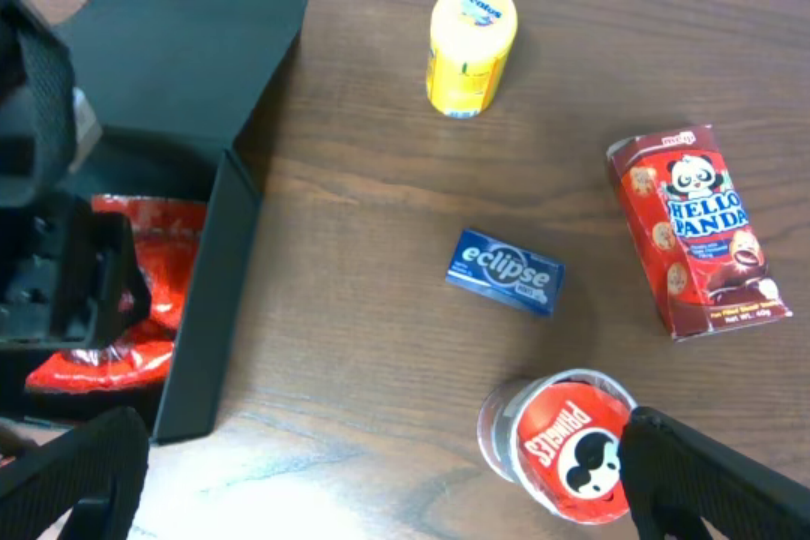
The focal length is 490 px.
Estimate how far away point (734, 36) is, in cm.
41.4
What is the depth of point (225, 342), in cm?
34.4
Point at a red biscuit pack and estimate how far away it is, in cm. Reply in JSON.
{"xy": [696, 245], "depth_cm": 32.0}
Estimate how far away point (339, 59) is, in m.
0.417
